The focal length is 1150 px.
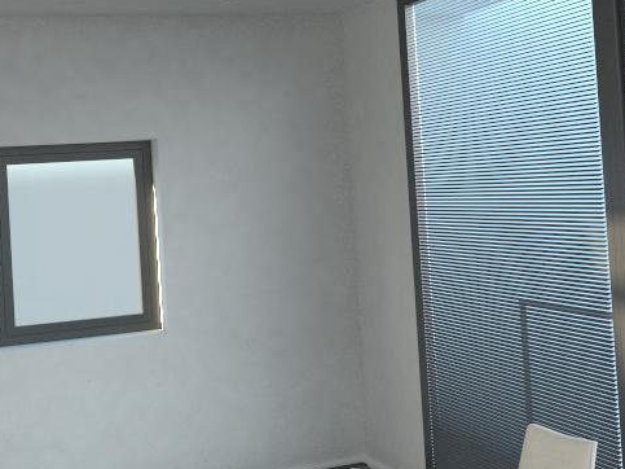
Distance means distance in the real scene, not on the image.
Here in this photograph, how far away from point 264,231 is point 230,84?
2.89 ft

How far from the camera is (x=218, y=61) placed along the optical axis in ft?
22.0

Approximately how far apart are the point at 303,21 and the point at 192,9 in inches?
30.0

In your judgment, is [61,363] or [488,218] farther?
[61,363]

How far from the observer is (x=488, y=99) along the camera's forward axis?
203 inches

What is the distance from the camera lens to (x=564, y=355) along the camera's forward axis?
472 centimetres

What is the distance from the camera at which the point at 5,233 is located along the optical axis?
6.57 m

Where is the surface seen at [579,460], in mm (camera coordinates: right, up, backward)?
(724, -612, -3119)

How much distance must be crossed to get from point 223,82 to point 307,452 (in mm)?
2240

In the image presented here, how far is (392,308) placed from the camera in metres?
6.48

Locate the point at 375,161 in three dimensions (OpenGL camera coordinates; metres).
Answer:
(0.36, 0.42, -6.55)

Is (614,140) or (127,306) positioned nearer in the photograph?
(614,140)

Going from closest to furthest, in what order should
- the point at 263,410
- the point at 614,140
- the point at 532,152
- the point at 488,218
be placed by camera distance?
the point at 614,140 → the point at 532,152 → the point at 488,218 → the point at 263,410

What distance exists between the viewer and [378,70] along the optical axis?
6.41m

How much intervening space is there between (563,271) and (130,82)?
9.74ft

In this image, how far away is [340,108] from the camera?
22.8ft

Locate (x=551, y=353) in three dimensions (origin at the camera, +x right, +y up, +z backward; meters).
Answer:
(1.01, -0.50, -4.82)

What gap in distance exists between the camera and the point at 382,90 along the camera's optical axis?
638cm

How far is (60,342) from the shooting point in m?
6.57

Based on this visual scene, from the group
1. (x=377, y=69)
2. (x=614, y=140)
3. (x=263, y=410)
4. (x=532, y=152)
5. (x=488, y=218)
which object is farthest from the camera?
(x=263, y=410)

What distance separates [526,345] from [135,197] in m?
2.73

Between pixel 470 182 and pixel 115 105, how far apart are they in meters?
2.20

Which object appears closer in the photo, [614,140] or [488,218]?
[614,140]
